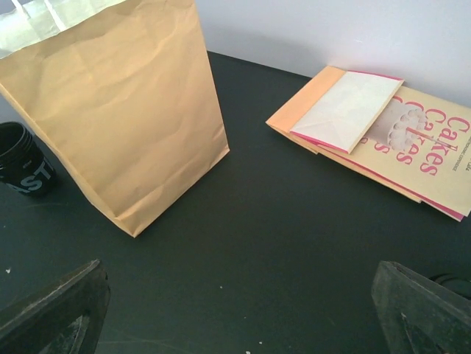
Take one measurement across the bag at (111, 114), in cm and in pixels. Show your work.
Physical span ≈ 22.1 cm
Edges: (34, 133), (216, 90)
Span in pixels = √((216 − 34)² + (133 − 90)²) = 187 px
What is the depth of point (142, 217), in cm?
40.5
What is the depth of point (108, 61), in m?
0.270
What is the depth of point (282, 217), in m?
0.413
